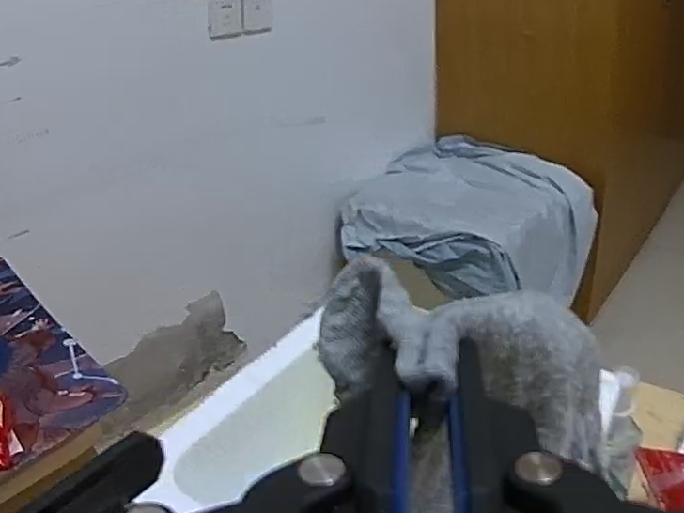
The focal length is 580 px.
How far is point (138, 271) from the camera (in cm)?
108.5
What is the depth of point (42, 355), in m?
0.512
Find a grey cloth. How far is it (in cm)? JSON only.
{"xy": [489, 219], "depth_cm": 141.4}
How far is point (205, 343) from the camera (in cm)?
127.2
